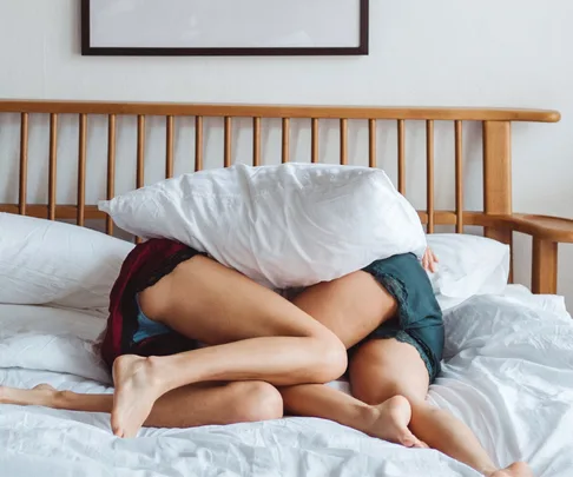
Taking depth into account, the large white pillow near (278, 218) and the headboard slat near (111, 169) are 3.7 ft apart.
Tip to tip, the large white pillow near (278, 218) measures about 2.1 ft.
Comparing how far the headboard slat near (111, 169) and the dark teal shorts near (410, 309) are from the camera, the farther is the headboard slat.
